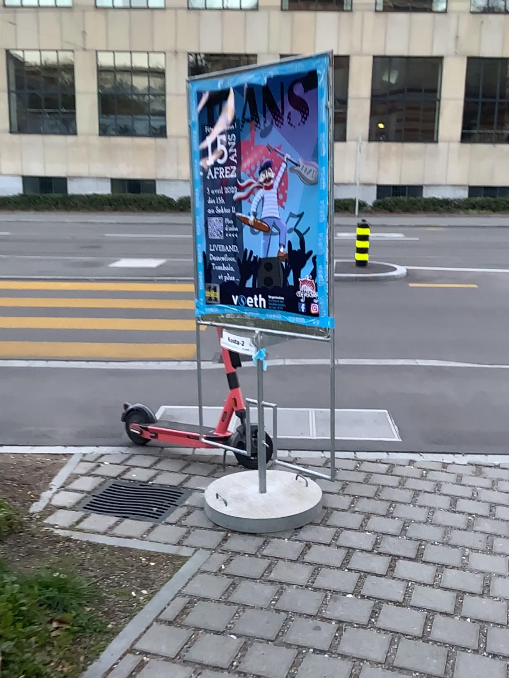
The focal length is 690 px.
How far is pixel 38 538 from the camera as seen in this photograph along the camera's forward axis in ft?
10.8

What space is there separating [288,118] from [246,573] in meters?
2.04

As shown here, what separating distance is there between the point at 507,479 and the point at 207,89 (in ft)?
9.00

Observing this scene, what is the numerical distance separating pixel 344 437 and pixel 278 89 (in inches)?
95.7

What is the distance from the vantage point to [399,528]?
133 inches

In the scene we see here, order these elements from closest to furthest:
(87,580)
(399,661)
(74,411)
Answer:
(399,661) < (87,580) < (74,411)

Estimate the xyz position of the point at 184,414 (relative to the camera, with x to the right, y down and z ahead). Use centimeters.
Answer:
(-47, 51, 468)

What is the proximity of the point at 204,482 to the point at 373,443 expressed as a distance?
1.25 metres

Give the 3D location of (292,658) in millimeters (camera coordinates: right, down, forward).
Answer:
(129, 1088, 2409)

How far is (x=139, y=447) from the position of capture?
4.60 m

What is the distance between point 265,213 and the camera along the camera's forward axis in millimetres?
3366

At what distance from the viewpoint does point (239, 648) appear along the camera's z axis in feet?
8.09

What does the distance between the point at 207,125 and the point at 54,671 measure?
253cm

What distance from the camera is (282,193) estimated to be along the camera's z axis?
3.27m

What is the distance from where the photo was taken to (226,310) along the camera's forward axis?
3.65 metres

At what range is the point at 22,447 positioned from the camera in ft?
15.1

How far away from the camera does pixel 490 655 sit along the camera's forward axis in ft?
8.00

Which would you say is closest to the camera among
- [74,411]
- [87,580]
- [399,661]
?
[399,661]

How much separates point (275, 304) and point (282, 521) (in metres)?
1.06

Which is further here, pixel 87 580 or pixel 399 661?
pixel 87 580

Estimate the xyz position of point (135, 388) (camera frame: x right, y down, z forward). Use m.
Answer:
(-0.80, 0.33, 4.68)
